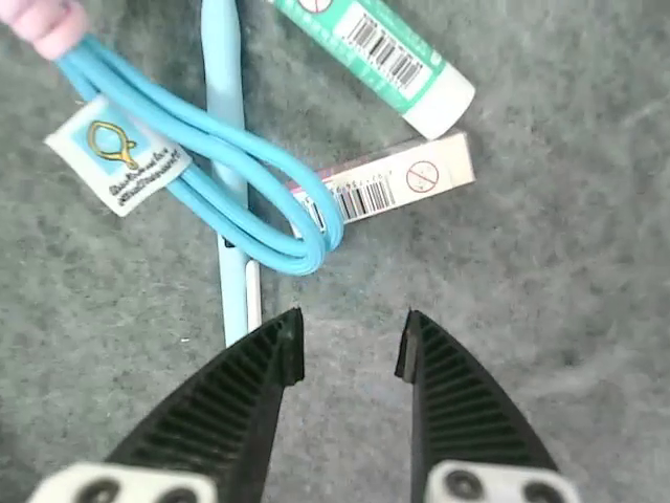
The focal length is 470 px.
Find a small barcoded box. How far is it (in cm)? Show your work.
Location: (393, 183)
Edge pixels: (334, 198), (468, 152)
Apparent span = √((468 − 334)² + (198 − 152)²) = 142 px
Actual span ≈ 4.3 cm
Distance from the camera = focal length × actual span / apparent span = 470 × 4.3 / 142 = 14.2 cm
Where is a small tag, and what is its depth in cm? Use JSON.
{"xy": [118, 156], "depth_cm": 13.6}
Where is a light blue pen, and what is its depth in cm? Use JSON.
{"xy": [222, 43], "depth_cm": 13.6}
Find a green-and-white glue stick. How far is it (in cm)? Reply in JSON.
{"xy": [372, 47], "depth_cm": 12.9}
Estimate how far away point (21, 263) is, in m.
0.17
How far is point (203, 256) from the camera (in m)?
0.17
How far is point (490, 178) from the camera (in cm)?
16.0
